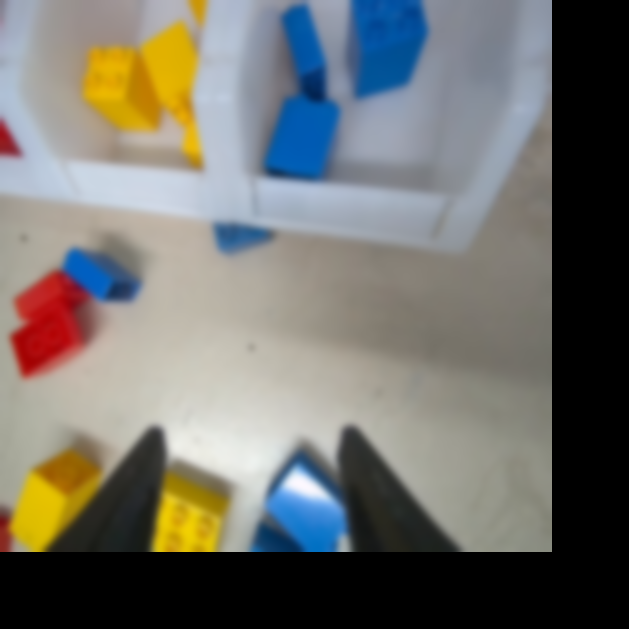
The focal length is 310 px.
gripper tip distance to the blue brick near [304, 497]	0.105m
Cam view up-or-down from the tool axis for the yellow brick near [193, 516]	down
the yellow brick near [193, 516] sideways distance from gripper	0.033m to the left
